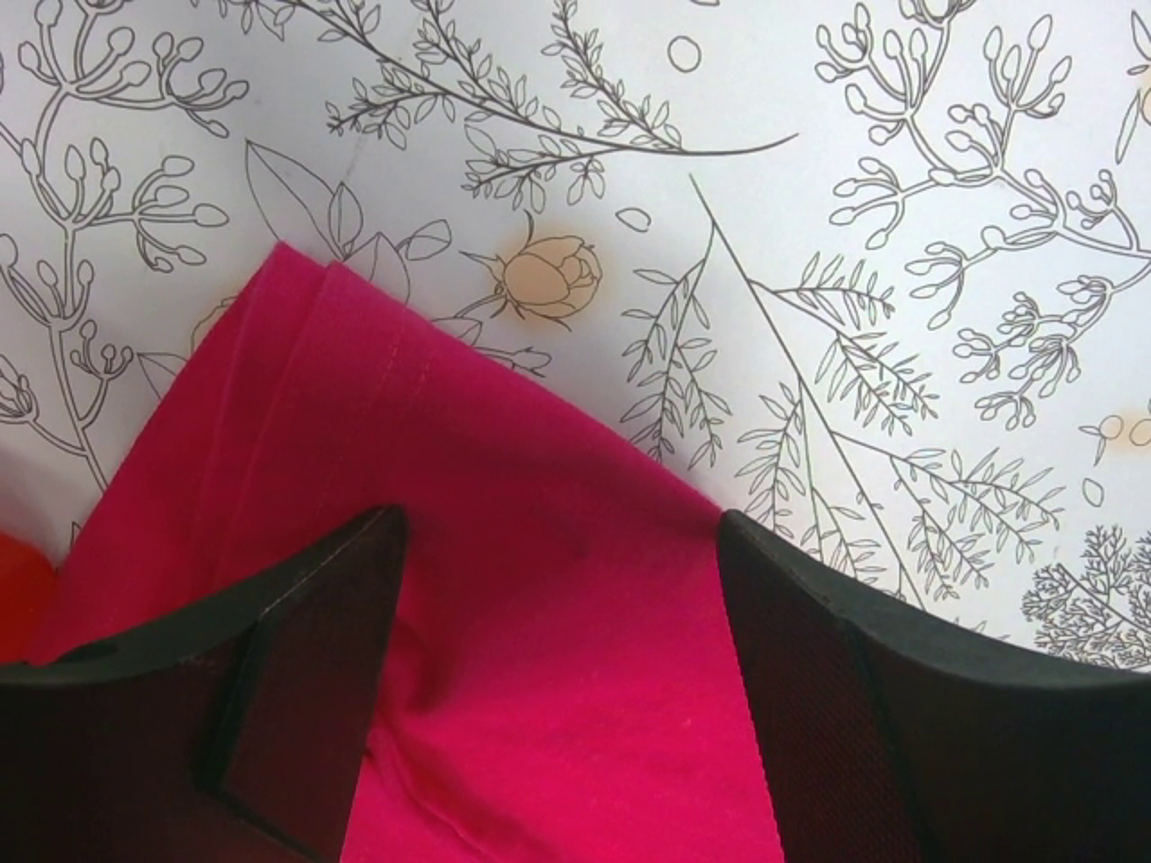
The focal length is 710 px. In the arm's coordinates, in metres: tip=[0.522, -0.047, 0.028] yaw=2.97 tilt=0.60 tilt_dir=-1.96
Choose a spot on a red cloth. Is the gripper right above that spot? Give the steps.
Red cloth: pixel (562, 714)
Spot straight below the gripper: (553, 518)
Offset right in the image ≈ 0.002 m
Offset up in the image ≈ -0.054 m
Image right, in the arm's axes = (cos(yaw), sin(yaw)) = (cos(2.97), sin(2.97)) = (-0.985, 0.171)
Image up, in the arm's axes = (-sin(yaw), cos(yaw)) = (-0.171, -0.985)
Move = offset right · image right + offset up · image up = 0.002 · (-0.985, 0.171) + (-0.054) · (-0.171, -0.985) = (0.007, 0.054) m
New position = tip + move = (0.522, -0.047) + (0.007, 0.054) = (0.529, 0.007) m
Distance to move = √(0.007² + 0.054²) = 0.054 m
Lined up (within 0.02 m)? 0.054 ≥ 0.02, so no
